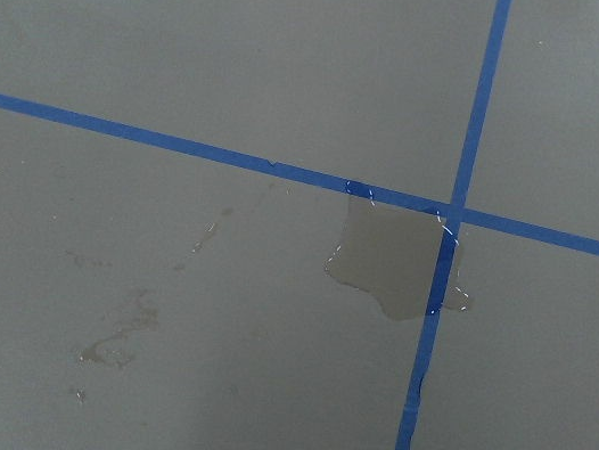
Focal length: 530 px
depth of the spot at pixel (510, 41)
(in cm)
about 37.3cm
Estimate depth: the spot at pixel (280, 168). (in cm)
about 37.3cm
What's the camera depth reading for the small puddle at (396, 267) in cm?
about 36.1cm
